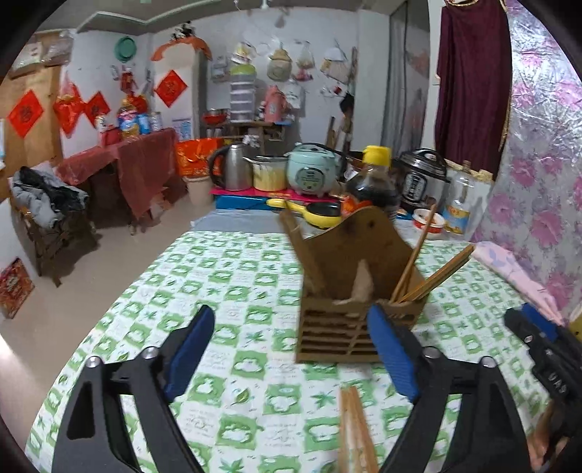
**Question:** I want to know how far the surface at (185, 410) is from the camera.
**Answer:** 18.7cm.

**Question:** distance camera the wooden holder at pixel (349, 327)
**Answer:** 23.9cm.

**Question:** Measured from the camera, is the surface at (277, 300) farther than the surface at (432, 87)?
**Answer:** No.

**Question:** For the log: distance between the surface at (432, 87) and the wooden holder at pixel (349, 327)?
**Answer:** 142.6cm.

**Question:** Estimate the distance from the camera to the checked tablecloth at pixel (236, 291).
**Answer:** 39.2cm.

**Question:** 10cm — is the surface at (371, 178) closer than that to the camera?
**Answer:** No.

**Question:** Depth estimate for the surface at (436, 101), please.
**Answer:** 85.2cm.

